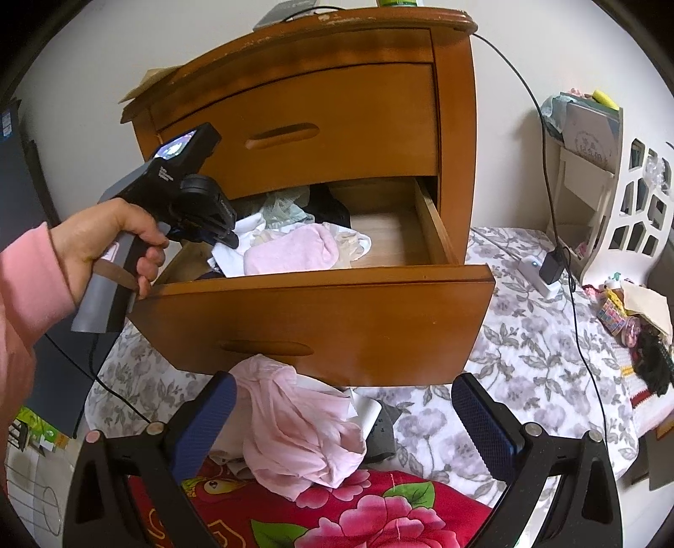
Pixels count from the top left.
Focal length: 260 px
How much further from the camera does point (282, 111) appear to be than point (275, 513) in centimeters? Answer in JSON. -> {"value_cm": 10.0}
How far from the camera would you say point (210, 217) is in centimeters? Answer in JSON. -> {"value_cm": 22.1}
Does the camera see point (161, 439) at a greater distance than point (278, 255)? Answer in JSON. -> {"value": false}
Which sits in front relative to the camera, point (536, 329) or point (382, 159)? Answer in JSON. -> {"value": "point (382, 159)"}
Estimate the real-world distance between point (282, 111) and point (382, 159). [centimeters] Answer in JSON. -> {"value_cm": 13.8}
